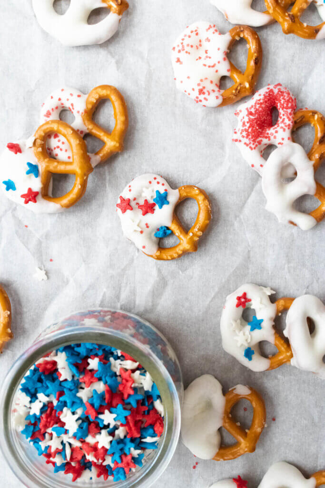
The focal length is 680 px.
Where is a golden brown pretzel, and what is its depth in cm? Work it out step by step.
Position in the image: (62, 166)
Edge pixels: (52, 120), (73, 204)
Apparent span = sqrt((73 - 52)^2 + (204 - 120)^2) = 87 px
True span ≈ 4.3 cm
Depth = focal length * true span / apparent span = 680 * 4.3 / 87 = 33.6 cm
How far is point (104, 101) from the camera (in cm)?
35.6
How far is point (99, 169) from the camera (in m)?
0.357
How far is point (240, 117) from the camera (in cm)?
34.2
